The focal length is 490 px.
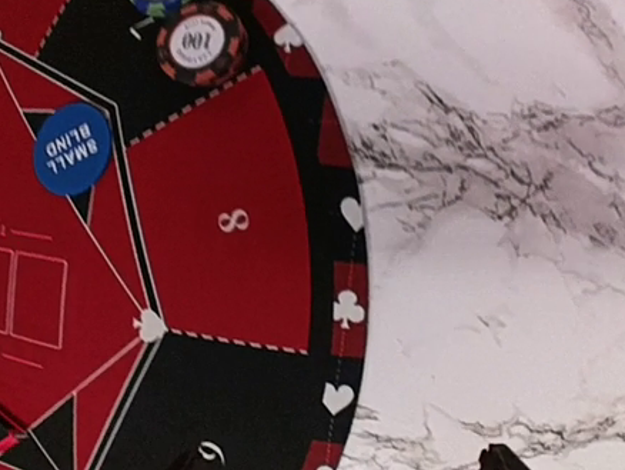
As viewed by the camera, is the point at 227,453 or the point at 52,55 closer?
the point at 227,453

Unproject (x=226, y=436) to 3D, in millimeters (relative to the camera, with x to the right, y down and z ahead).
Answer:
(-42, 95, 218)

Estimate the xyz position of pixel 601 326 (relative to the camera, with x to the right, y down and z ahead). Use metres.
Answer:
(0.139, 0.045, 0.208)

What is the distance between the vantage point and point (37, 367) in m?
0.229

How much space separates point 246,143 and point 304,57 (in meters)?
0.050

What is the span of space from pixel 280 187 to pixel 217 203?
30 millimetres

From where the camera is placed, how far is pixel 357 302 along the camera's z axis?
216 mm

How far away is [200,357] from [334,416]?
6.7cm

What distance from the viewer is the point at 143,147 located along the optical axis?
0.753 ft

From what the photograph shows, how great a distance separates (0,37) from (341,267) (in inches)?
9.68

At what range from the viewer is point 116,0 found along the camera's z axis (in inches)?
9.32

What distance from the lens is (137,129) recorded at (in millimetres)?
230

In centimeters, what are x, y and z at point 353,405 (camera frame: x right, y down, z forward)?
(1.8, 7.7, 21.4)

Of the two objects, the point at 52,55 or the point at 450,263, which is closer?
the point at 450,263

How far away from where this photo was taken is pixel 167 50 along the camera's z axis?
8.29 inches

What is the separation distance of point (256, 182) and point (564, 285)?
15.2cm

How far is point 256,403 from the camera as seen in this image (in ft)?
0.715

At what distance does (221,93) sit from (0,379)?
198 millimetres

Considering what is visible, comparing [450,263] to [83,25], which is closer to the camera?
[450,263]

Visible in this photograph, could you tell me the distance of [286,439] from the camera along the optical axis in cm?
21.6

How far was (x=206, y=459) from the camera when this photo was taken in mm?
219
